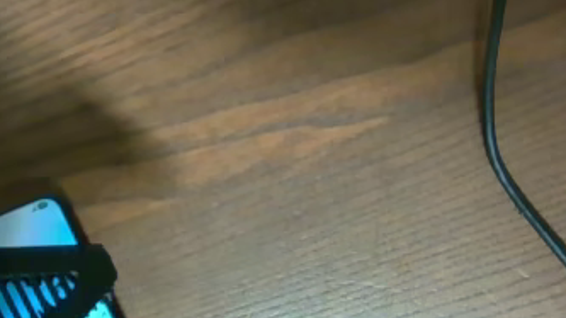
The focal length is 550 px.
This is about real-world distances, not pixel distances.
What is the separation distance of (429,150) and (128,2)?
0.158 m

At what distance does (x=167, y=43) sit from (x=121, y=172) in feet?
0.217

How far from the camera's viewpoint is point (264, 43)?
0.852 feet

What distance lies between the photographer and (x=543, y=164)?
0.790 ft

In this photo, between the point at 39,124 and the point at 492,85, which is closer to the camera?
the point at 492,85

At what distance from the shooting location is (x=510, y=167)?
242 millimetres

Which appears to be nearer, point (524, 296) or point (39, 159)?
point (524, 296)

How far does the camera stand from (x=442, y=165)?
24.6 centimetres

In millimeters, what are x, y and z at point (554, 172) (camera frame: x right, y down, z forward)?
(110, 6, 240)

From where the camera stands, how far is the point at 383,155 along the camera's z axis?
249 millimetres

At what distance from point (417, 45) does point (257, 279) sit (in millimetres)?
125

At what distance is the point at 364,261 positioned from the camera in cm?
24.7

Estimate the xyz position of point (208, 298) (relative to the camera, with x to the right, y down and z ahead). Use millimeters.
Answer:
(-36, 66, 255)

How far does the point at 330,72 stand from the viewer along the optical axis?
255mm

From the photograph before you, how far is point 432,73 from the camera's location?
0.817 ft

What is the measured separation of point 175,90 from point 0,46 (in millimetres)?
100

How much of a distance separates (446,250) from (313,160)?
69 mm

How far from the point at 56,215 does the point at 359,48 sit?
0.529 feet

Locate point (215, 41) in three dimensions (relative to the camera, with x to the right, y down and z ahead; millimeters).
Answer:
(-33, -55, 263)

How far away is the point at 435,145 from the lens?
9.71 inches
